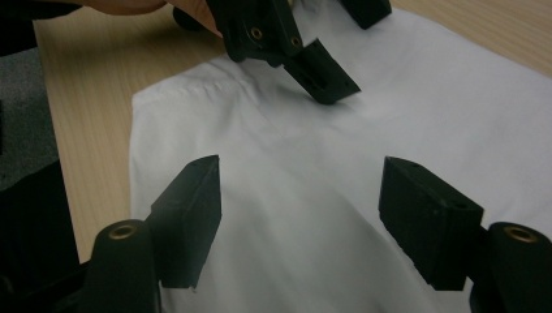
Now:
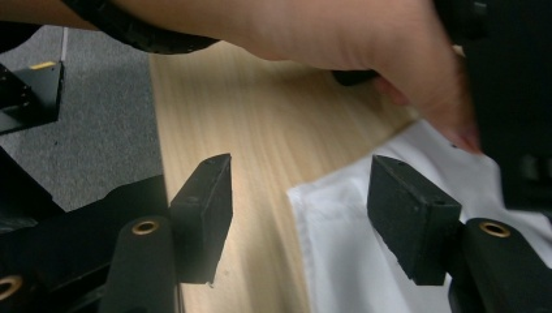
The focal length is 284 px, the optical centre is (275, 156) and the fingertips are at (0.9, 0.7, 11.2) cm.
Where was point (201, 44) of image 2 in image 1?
[63, 10]
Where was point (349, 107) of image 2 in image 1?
[194, 47]
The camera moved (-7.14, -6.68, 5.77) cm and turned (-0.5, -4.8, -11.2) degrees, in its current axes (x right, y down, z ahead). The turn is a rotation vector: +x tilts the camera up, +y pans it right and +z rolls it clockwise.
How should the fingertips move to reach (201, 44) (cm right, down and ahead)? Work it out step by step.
In image 1: (63, 10)
Lens distortion: small
With the camera's turn undone = (63, 10) rotated by (0.5, 4.8, 11.2) degrees = (127, -20)
Parallax in x = 127 - 201 = -74 px
Pixels from centre = 127 - 275 = -148 px
Depth = (focal length * move right - pixels from centre * move ahead) / parallax = (284 * (-7.14) - (-148) * 5.77) / (-74) = (-2027.76 - (-853.96)) / (-74) = -1173.8 / (-74) = 15.9 cm
Right of the camera = (x - centre x) * depth / focal length = (201 - 275) * 15.9 / 284 = -4.1 cm
Down from the camera = (y - centre y) * depth / focal length = (44 - 156) * 15.9 / 284 = -6.3 cm
Offset = (right, down, depth) - fingertips = (-4.1, -6.3, 15.9) - (0.9, 0.7, 11.2) = (-5.0, -7.0, 4.7) cm
Between the fingers? no
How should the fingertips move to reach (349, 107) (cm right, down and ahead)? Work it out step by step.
In image 1: (194, 47)
Lens distortion: small
With the camera's turn undone = (194, 47) rotated by (0.5, 4.8, 11.2) degrees = (241, 35)
Parallax in x = 241 - 349 = -108 px
Pixels from centre = 241 - 275 = -34 px
Depth = (focal length * move right - pixels from centre * move ahead) / parallax = (284 * (-7.14) - (-34) * 5.77) / (-108) = (-2027.76 - (-196.18)) / (-108) = -1831.58 / (-108) = 17.0 cm
Right of the camera = (x - centre x) * depth / focal length = (349 - 275) * 17.0 / 284 = 4.4 cm
Down from the camera = (y - centre y) * depth / focal length = (107 - 156) * 17.0 / 284 = -2.9 cm
Offset = (right, down, depth) - fingertips = (4.4, -2.9, 17.0) - (0.9, 0.7, 11.2) = (3.5, -3.6, 5.8) cm
Between the fingers? no
